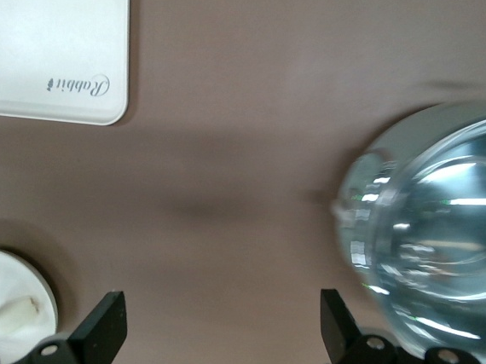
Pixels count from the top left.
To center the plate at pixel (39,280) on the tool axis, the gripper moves 28.1cm left and 12.6cm down.
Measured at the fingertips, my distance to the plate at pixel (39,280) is 42.7cm.
